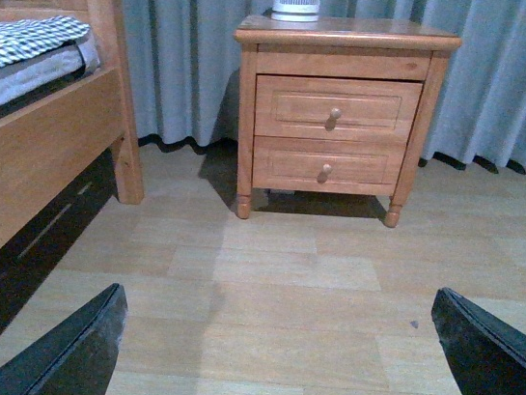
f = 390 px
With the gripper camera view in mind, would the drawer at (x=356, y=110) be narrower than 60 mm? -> no
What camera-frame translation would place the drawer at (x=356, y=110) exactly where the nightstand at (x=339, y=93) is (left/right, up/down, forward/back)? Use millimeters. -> left: 44 mm; up: 34 mm; back: 16 mm
